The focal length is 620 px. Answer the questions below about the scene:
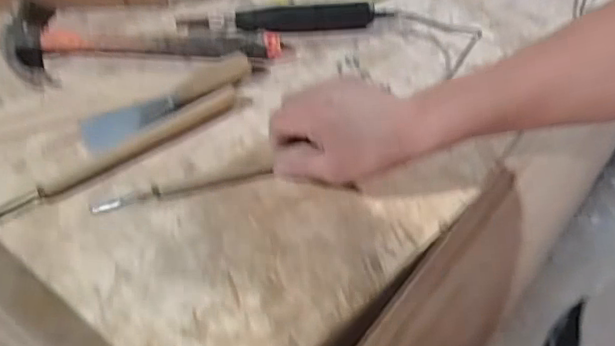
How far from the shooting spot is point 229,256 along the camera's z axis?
1.648 feet

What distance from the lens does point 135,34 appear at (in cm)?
63.2

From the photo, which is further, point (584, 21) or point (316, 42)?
point (316, 42)

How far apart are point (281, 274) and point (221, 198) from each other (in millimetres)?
85

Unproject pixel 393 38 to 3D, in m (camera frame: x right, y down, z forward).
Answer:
(0.089, -0.139, 0.640)

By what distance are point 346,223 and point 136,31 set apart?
0.989ft

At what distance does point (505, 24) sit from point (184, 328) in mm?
456

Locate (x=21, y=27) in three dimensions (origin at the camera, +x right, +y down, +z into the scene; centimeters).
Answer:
(-27.6, -14.1, 60.4)

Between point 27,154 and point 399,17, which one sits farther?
point 399,17

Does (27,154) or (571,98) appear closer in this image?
(571,98)

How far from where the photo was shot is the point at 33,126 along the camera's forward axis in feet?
1.90

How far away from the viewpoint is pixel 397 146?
480 mm

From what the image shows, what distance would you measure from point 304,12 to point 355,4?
5.4 centimetres

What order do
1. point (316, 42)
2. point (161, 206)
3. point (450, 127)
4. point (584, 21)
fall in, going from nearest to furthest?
point (584, 21)
point (450, 127)
point (161, 206)
point (316, 42)

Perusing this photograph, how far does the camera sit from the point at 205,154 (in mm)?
558

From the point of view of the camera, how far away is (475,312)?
458 mm

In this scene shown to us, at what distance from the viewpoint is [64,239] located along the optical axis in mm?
514

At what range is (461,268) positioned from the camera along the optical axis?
464 millimetres

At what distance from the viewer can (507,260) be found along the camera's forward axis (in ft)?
1.58

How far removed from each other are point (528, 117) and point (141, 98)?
36.2cm

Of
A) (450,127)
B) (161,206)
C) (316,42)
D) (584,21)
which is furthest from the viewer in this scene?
(316,42)

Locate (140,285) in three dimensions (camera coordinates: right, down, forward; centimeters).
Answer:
(-13.0, 8.8, 48.8)

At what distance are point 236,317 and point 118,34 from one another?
0.33 m
